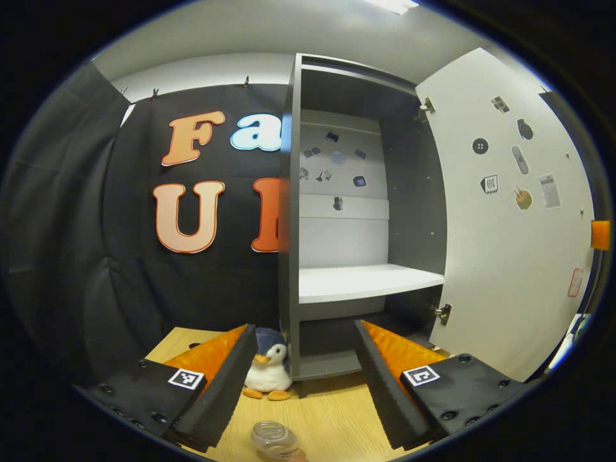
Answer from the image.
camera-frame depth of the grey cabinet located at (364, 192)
approx. 24.4 in
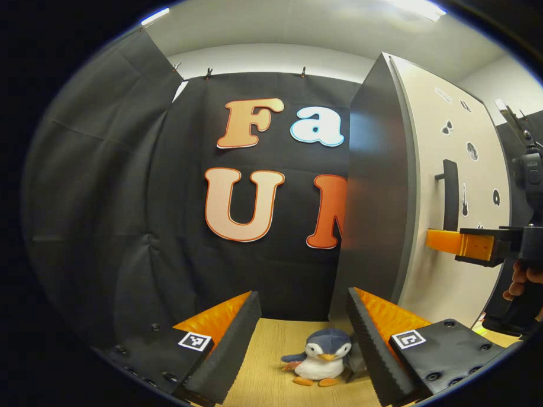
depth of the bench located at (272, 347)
approx. 17.2 in
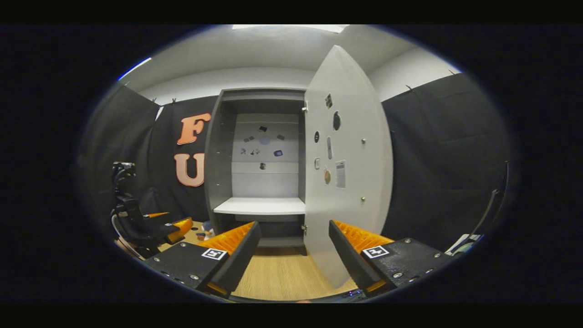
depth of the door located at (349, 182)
approx. 8.8 in
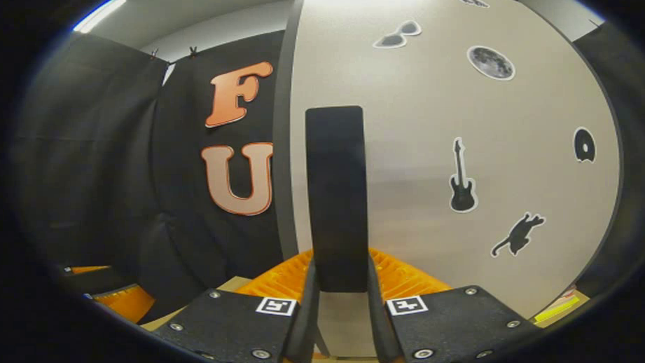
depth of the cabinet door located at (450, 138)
approx. 5.4 in
